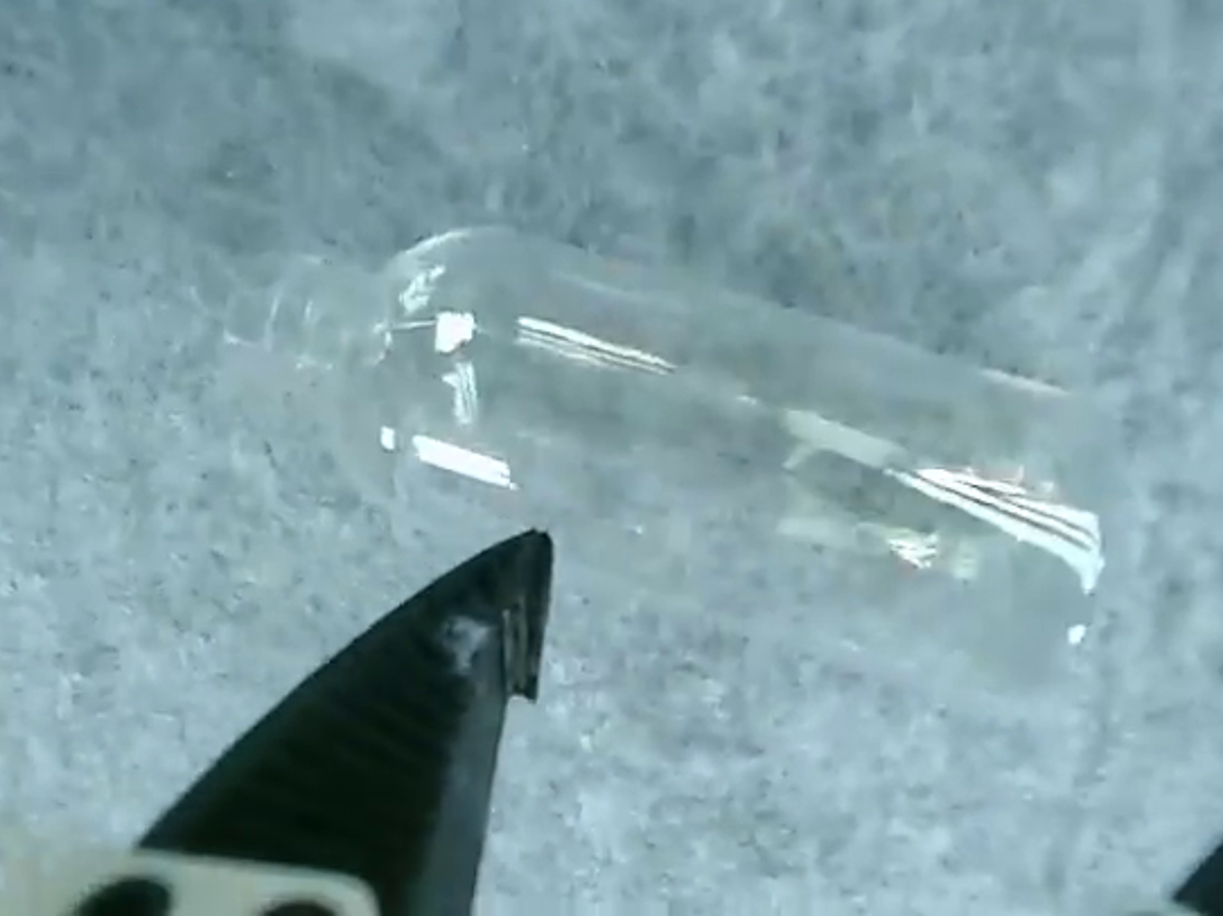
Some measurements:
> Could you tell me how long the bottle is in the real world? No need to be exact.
The estimate for the length of the bottle is 14 cm.
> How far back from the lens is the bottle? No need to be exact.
The bottle is at a depth of 15 cm.
